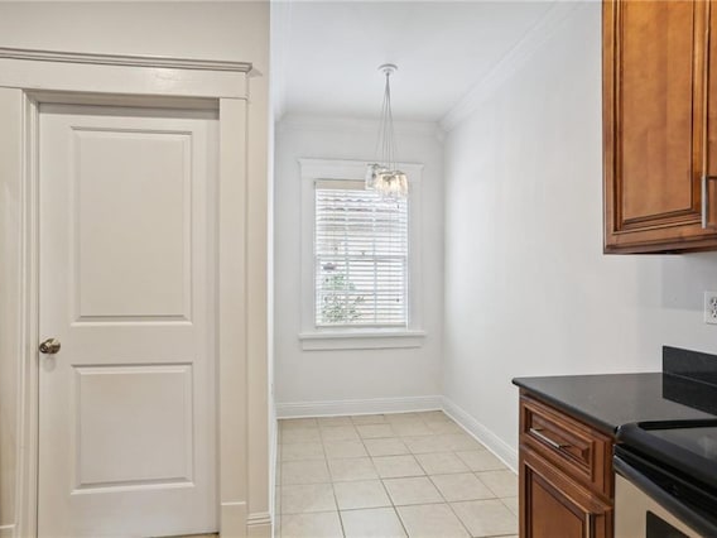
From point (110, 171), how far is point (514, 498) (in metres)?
2.88

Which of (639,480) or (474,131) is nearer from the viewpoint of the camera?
(639,480)

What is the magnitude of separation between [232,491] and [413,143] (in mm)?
3427

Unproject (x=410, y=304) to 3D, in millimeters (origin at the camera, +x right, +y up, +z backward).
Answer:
(521, -361, -4357)

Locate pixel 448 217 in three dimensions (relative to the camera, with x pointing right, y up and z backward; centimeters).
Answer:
(88, 50, -425)

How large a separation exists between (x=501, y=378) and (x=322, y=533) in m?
1.67

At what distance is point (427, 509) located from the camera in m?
2.49

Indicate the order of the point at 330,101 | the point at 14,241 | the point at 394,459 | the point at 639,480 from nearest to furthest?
the point at 639,480
the point at 14,241
the point at 394,459
the point at 330,101

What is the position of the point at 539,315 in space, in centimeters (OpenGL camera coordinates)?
(114, -29, -276)

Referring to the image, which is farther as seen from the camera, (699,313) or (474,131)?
(474,131)

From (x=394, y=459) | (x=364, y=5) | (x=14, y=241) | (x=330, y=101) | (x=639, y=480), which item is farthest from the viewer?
(x=330, y=101)

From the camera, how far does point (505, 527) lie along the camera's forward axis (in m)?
2.32

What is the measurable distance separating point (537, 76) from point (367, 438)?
2929 millimetres

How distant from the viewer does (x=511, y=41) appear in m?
2.84

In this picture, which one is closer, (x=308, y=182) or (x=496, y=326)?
(x=496, y=326)

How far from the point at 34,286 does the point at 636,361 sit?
2833 millimetres

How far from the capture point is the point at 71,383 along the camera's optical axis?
6.76 ft

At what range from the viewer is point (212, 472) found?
2176 mm

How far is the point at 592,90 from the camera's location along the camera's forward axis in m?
2.28

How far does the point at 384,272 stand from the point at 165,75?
2747mm

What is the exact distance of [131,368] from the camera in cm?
211

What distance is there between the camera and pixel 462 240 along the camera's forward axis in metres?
3.92

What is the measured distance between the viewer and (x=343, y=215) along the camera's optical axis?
4.23 m
